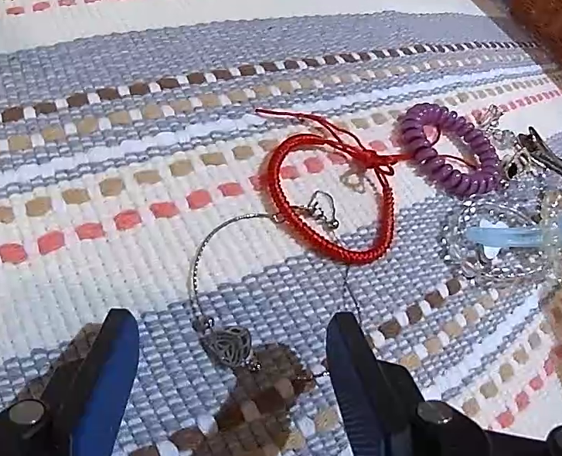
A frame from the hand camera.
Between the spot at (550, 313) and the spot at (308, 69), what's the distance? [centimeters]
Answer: 16.1 centimeters
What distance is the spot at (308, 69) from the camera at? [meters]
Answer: 0.218 meters
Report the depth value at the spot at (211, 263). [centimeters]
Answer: 14.7 centimeters
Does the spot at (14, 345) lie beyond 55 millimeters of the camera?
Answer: yes
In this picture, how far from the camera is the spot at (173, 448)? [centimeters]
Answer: 11.3 centimeters
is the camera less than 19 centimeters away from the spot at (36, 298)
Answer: yes
